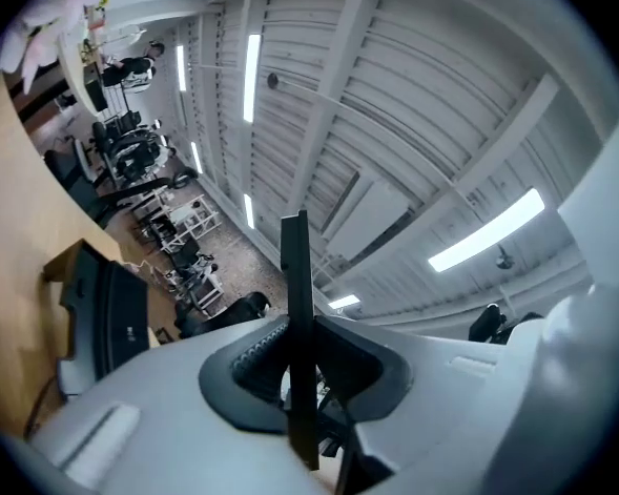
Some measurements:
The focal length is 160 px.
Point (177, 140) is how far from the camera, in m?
4.30 metres.
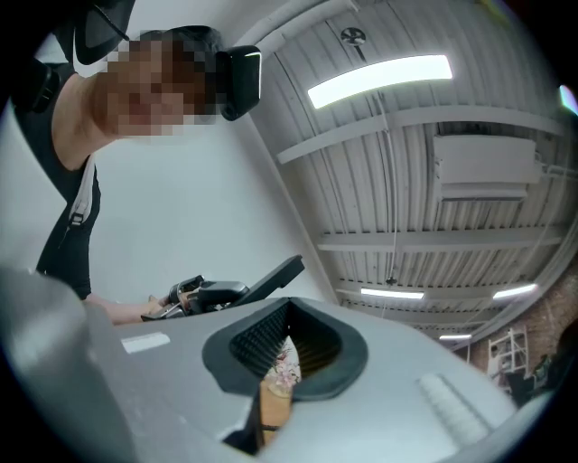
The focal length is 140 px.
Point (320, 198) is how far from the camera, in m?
2.20 metres.
